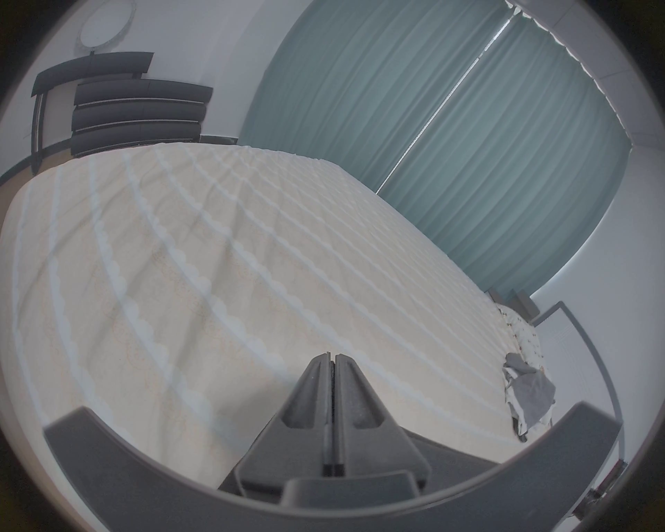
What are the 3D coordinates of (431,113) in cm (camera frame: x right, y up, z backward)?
(71.9, 110.7, -94.6)

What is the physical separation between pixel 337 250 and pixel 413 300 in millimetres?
214

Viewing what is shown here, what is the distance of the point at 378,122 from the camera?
1126mm

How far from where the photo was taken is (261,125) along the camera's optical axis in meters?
1.472

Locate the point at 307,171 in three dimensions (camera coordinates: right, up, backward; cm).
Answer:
(-9.6, 37.4, -65.9)

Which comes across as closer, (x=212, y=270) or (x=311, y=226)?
(x=212, y=270)

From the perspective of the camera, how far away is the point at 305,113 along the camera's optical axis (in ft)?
4.208

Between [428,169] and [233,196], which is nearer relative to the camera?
[233,196]

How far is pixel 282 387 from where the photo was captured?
0.150 meters

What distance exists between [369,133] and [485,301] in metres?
1.443

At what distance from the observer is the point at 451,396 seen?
0.243 meters

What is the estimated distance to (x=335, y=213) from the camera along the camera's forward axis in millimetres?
495

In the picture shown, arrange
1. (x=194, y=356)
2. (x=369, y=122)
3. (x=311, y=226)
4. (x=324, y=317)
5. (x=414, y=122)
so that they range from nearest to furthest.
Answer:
(x=194, y=356), (x=324, y=317), (x=311, y=226), (x=414, y=122), (x=369, y=122)

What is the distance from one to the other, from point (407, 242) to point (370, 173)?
0.900 metres

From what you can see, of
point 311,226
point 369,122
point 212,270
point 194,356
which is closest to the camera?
point 194,356

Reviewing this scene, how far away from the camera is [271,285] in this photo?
0.225m

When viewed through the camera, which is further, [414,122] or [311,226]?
[414,122]

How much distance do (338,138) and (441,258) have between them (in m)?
1.224

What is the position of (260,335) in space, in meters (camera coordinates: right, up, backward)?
(-0.076, -0.073, -0.176)

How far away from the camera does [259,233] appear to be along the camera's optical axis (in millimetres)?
275

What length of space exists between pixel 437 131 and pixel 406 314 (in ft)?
4.592

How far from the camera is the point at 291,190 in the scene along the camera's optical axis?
454 millimetres

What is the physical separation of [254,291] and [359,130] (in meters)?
1.527
